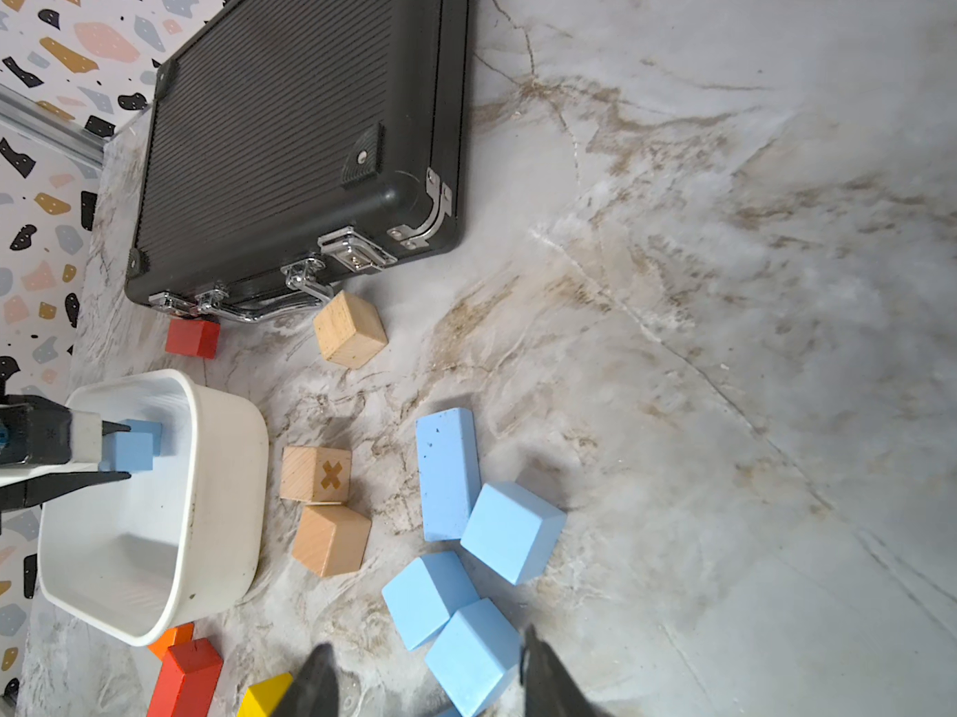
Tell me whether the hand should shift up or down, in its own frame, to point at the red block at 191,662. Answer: It's down in the gripper's frame.
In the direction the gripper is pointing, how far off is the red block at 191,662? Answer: I'd say 15.2 cm.
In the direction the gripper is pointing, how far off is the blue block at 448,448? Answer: I'd say 14.0 cm.
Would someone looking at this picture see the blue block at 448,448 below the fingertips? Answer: No.
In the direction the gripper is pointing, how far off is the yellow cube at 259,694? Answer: I'd say 11.0 cm.
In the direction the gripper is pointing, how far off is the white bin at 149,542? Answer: I'd say 25.6 cm.
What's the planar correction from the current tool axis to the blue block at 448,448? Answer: Shift 0.7 cm right and 3.7 cm down.
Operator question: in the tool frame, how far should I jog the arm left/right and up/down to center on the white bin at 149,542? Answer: Go 25.6 cm left and 20.3 cm down.
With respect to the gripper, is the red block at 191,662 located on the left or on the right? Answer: Left, as far as I can tell.
